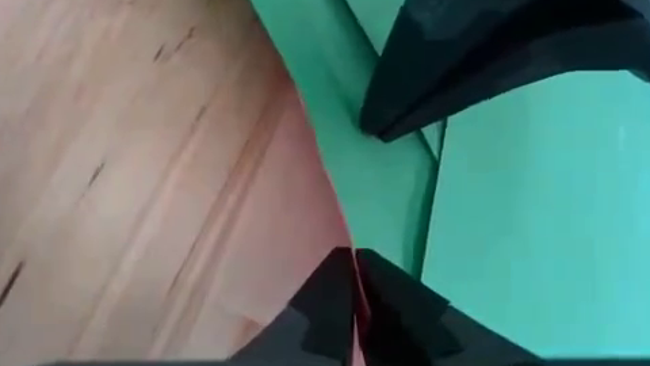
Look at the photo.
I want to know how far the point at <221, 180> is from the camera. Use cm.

11.9 centimetres

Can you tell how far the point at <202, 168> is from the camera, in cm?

11.7 centimetres

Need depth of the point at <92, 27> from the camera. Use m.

0.107 metres

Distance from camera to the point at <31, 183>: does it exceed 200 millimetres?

No

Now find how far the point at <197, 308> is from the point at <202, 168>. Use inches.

1.4 inches

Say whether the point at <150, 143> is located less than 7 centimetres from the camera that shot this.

No

